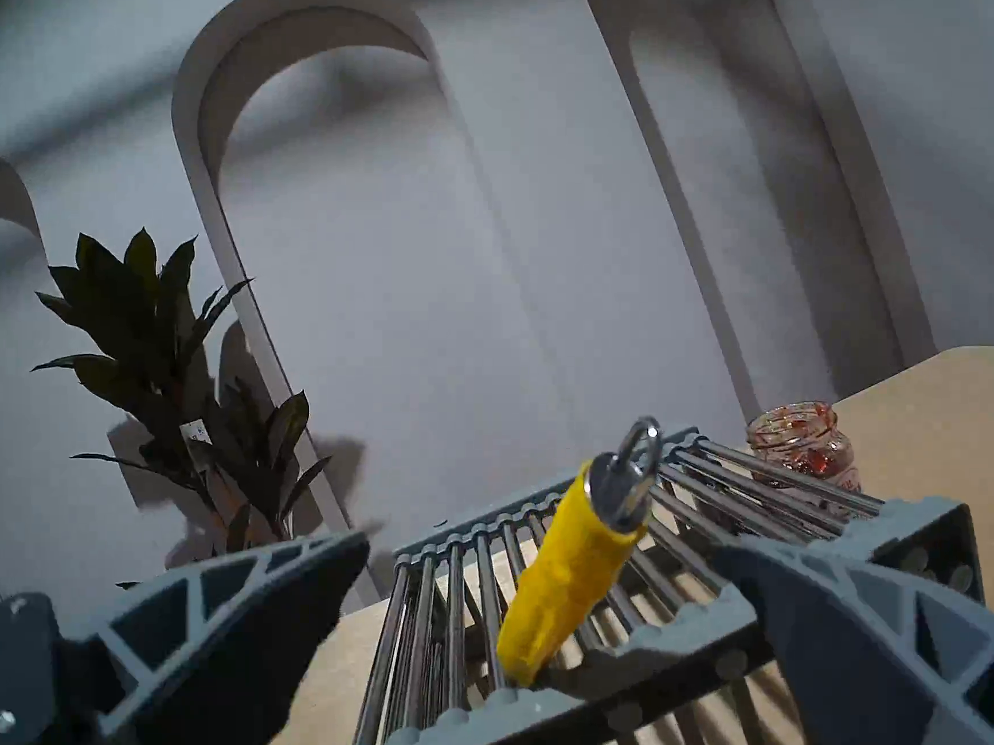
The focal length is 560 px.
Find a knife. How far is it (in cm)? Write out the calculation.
Location: (564, 577)
Endpoints: (546, 529), (619, 575)
Size in the image = sqrt((619 - 546)^2 + (575 - 529)^2) = 86 px
True size: about 1.8 cm
Depth = focal length * true size / size in the image = 560 * 1.8 / 86 = 11.7 cm
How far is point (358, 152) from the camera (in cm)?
169.6
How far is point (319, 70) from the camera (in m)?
1.66
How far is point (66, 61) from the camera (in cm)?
136.0
